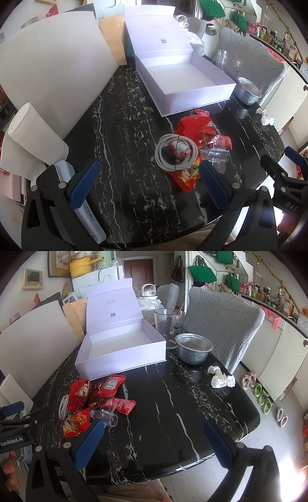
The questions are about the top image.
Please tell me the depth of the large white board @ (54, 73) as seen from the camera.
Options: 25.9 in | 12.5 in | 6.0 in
6.0 in
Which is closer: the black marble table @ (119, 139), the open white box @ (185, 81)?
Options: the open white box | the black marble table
the black marble table
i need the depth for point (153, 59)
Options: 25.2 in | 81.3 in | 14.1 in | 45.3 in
14.1 in
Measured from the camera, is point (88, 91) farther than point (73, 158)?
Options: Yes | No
Yes
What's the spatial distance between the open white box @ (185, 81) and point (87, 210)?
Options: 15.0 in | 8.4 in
15.0 in
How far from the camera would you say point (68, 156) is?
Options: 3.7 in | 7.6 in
7.6 in
